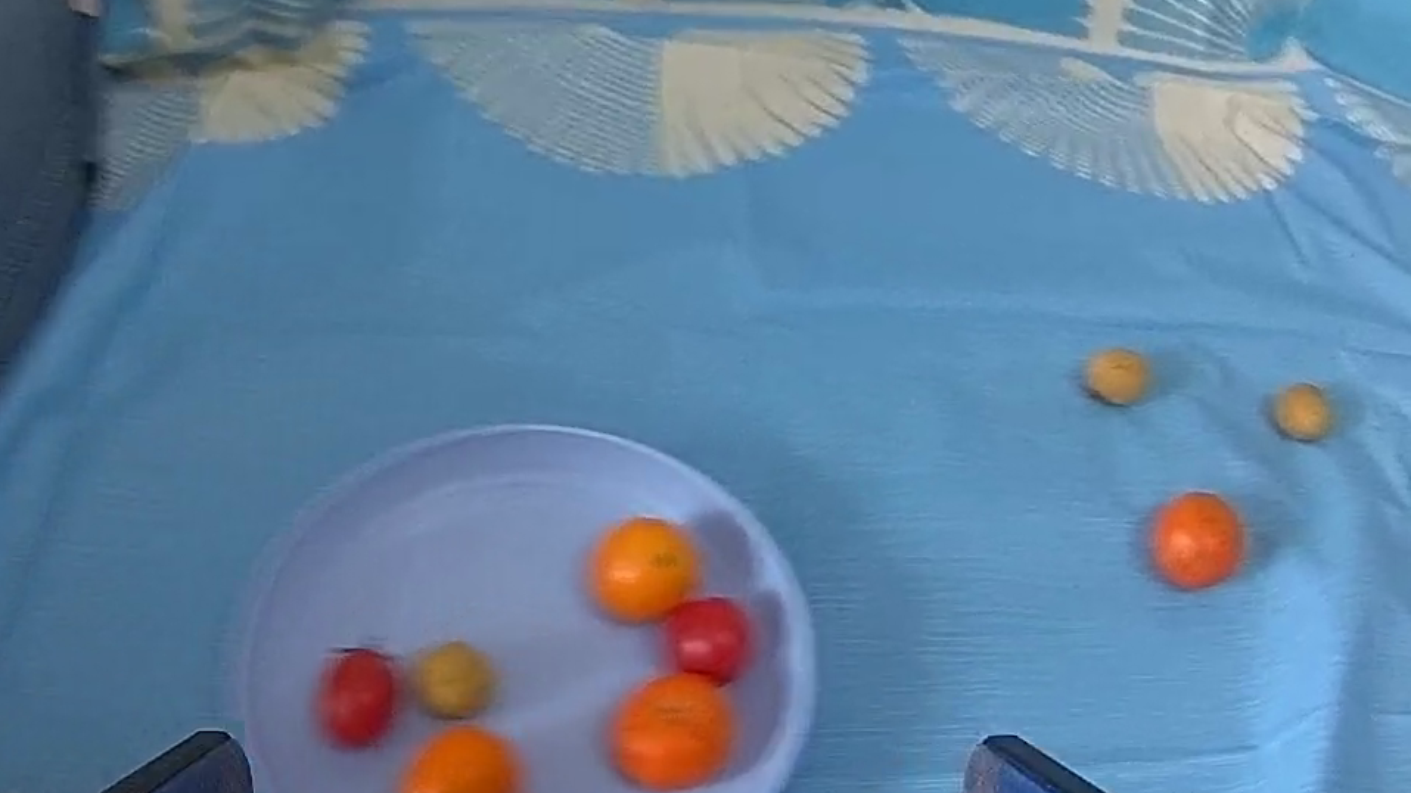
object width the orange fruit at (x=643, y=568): 3.7 cm
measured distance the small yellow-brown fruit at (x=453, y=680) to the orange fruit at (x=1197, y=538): 28.3 cm
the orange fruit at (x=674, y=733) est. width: 3.9 cm
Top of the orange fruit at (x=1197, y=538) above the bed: 2.3 cm
